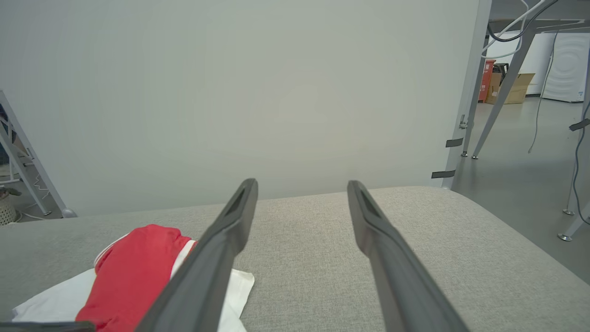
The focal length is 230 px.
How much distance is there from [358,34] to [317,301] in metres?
0.508

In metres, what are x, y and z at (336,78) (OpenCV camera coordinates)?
(0.098, -0.202, 0.526)

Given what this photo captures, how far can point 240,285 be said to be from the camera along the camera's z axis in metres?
0.251

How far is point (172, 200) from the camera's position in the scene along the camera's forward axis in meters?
0.675

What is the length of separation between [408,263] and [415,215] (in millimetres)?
340

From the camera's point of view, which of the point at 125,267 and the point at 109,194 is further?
the point at 109,194

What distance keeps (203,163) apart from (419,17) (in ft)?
2.041

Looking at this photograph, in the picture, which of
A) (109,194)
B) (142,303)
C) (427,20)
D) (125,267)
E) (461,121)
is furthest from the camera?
(109,194)

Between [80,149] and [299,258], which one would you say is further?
[80,149]

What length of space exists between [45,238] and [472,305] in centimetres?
62.8

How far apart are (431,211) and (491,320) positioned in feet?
0.599

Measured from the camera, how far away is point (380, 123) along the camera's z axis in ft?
1.878

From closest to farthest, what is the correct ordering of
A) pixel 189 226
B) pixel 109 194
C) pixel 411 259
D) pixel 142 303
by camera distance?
pixel 411 259
pixel 142 303
pixel 189 226
pixel 109 194

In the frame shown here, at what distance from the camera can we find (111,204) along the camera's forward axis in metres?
0.690

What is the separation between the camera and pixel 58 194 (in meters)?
0.686

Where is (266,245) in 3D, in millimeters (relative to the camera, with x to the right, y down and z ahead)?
(-39, 113, 317)

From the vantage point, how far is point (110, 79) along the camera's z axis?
0.534 metres

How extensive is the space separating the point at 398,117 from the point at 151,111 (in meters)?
0.619

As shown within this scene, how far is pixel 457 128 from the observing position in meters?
0.574

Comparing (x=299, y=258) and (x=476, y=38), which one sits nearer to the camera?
(x=299, y=258)

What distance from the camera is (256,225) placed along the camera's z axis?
36.2 cm

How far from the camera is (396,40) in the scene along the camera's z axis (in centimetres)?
49.0

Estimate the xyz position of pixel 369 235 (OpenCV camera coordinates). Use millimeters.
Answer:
(27, 25, 80)
